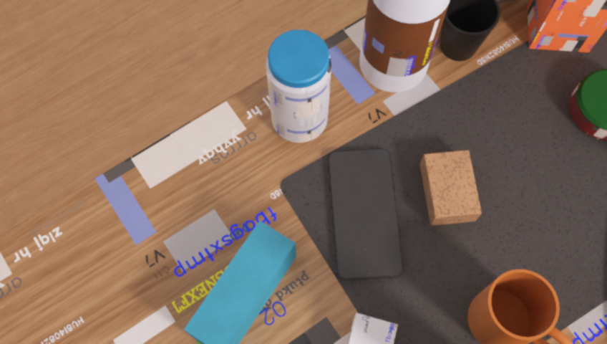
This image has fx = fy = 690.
What depth would a depth sensor at the camera report for the cup at (468, 21)? Reply in plain English.
=> From the lens, the cup at (468, 21) is about 88.8 cm away.
Where along the depth axis is the box at (449, 188), counting from the camera? Reply in plain English.
=> Looking through the camera, the box at (449, 188) is about 79.4 cm away.
The block at (243, 287) — depth? Reply in plain English.
=> The distance from the camera to the block at (243, 287) is 72.4 cm.
Could you estimate how much farther the spot at (188, 105) is from the camera than the spot at (268, 62)? Reply in plain English.
=> Compared with the spot at (268, 62), the spot at (188, 105) is farther from the lens by 85.7 cm.
